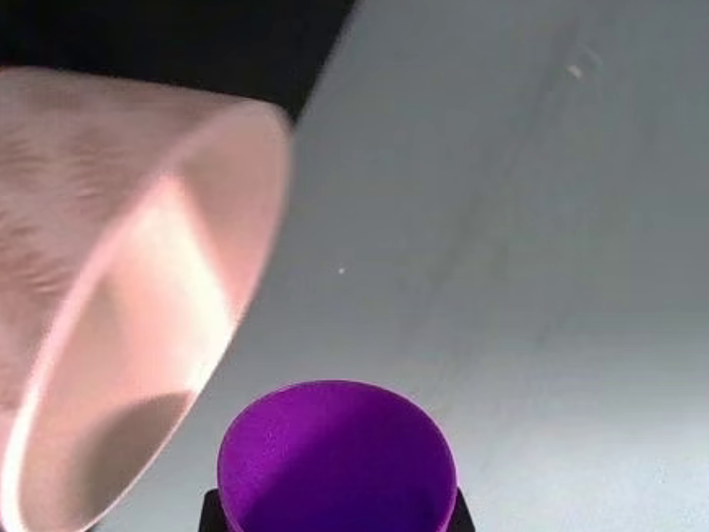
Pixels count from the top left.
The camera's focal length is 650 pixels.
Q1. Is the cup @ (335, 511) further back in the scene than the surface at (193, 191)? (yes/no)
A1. No

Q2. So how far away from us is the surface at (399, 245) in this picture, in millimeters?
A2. About 752 mm

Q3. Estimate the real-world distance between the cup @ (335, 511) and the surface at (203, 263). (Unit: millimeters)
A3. About 108 mm

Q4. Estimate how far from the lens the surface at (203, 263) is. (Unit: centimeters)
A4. About 23.4 cm

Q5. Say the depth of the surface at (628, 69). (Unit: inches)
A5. About 29.9 in

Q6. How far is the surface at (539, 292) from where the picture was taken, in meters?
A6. About 0.739 m

